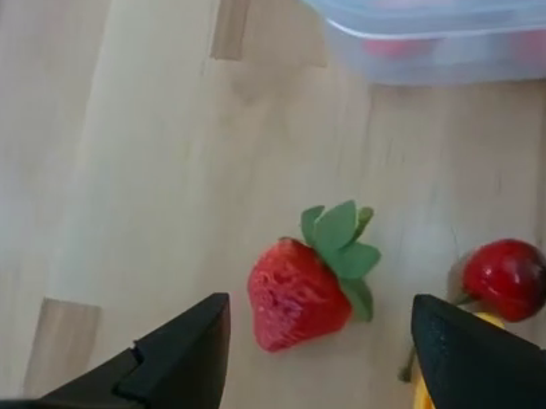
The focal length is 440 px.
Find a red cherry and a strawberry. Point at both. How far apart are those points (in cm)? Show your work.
Red cherry: pixel (507, 278), depth ≈ 12.6 cm
Strawberry: pixel (307, 287), depth ≈ 12.4 cm
Difference in the image plane ≈ 5.8 cm
Depth difference = 12.6 - 12.4 = 0.2 cm
Total distance = sqrt(difference in the image plane^2 + depth difference^2) = sqrt(5.8^2 + 0.2^2) = 5.8 cm
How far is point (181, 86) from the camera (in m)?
0.160
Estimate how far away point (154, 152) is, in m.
0.157
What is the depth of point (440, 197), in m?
0.143
